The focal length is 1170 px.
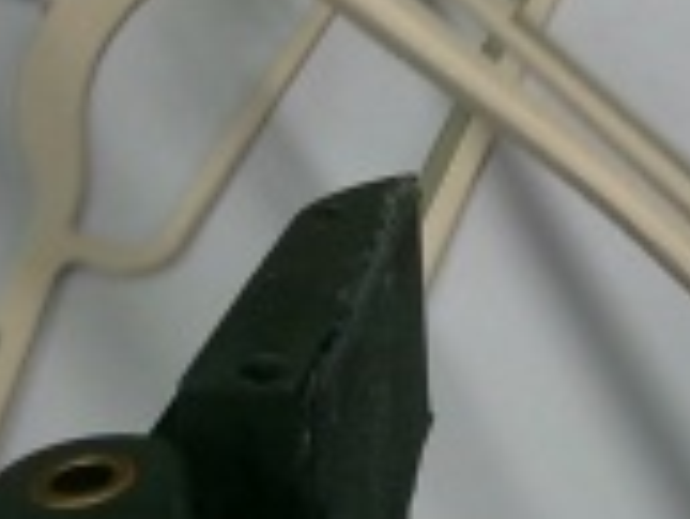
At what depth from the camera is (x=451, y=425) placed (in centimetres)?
24.7

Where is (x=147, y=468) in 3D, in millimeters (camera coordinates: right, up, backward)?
(-11, -12, -73)

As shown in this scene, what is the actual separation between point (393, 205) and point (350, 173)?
19.2 cm

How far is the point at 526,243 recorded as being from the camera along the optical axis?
0.899ft

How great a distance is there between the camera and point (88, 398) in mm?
260

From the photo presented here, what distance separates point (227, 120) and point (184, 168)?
1.8 centimetres

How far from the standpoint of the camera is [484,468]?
240 mm

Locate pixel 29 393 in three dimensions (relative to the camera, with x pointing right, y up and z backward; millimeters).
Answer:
(-63, -27, -263)

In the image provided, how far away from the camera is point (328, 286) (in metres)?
0.087

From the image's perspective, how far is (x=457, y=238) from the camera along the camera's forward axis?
0.277 meters

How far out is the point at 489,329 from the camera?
10.26 inches

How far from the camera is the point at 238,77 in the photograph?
1.036 feet

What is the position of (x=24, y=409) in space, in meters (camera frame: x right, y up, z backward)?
(-0.063, -0.030, -0.261)

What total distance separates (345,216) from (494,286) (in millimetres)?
172

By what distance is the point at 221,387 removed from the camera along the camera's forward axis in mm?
76
